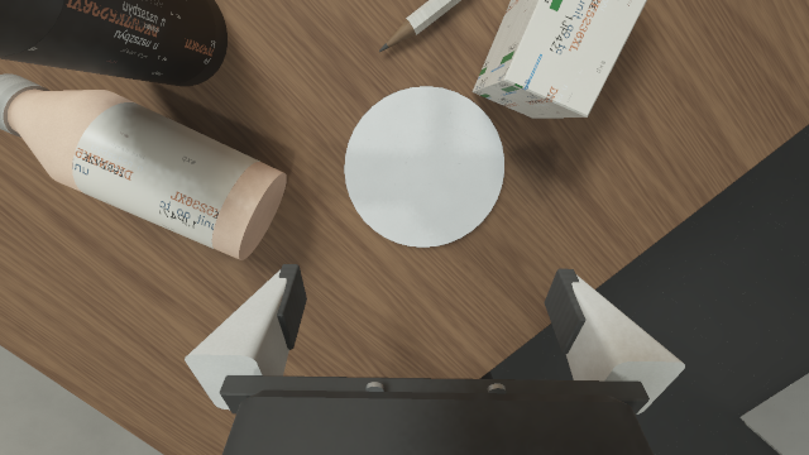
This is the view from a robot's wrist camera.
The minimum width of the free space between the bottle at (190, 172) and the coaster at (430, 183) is 3.6 cm.
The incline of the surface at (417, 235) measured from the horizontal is 0 degrees.
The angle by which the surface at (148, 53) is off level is 90 degrees.
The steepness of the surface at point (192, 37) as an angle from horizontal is 90 degrees.
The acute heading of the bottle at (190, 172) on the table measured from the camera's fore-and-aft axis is 60 degrees.
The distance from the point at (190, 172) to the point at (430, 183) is 13.6 cm.
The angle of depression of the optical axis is 74 degrees.
